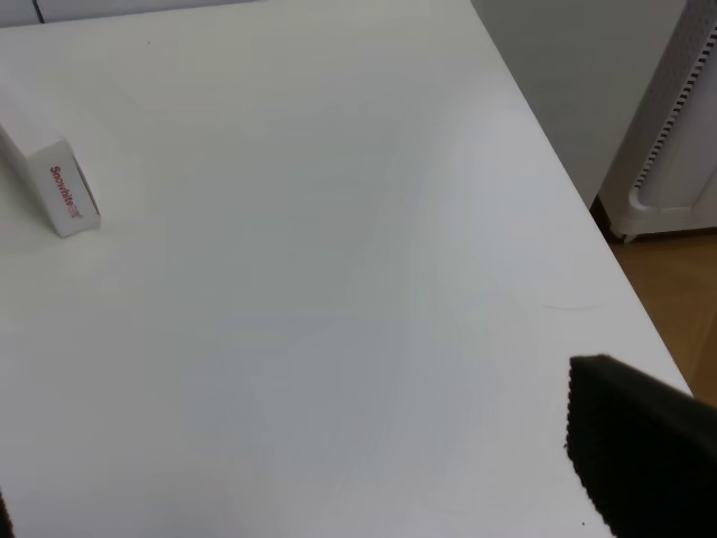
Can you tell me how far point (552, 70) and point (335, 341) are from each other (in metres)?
0.562

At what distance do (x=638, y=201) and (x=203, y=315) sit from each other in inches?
41.06

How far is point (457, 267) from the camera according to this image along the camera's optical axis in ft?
1.543

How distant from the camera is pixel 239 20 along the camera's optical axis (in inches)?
25.47

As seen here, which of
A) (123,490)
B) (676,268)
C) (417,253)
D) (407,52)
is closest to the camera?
(123,490)

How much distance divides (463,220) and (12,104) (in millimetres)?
322

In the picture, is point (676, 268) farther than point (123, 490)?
Yes

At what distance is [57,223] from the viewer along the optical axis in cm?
46.2

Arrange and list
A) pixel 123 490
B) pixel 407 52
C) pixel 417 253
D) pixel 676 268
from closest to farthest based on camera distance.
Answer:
pixel 123 490 < pixel 417 253 < pixel 407 52 < pixel 676 268

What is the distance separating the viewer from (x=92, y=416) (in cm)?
38.7

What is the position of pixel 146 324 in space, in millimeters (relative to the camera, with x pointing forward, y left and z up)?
(430, 135, -35)

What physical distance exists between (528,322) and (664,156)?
864mm

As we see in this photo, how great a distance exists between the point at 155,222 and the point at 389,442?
0.231m

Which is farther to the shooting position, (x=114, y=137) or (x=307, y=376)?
(x=114, y=137)

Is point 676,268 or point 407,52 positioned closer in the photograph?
point 407,52

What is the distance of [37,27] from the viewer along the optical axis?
62.6cm

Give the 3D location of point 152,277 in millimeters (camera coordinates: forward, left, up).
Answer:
(454, 138, -5)

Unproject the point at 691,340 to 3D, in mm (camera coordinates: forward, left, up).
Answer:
(1251, -601, -128)

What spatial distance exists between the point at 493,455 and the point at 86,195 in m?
0.311

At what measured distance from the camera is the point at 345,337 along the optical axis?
16.92 inches

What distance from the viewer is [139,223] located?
0.484m

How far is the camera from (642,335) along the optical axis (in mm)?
439

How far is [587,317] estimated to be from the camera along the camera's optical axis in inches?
17.47
